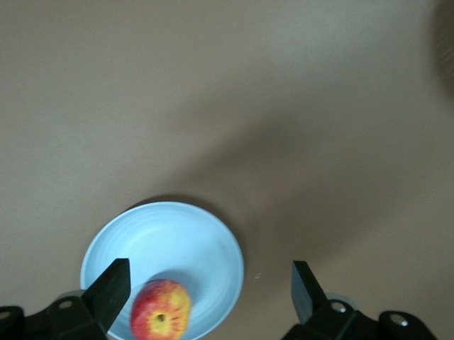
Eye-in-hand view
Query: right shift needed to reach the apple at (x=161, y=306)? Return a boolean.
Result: false
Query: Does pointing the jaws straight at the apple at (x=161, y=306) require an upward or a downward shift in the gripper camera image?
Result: down
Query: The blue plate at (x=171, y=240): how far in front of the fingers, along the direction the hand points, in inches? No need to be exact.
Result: ~8 inches
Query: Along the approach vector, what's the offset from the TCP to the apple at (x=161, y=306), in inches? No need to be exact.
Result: ~6 inches
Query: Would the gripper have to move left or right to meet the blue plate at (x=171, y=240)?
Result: left
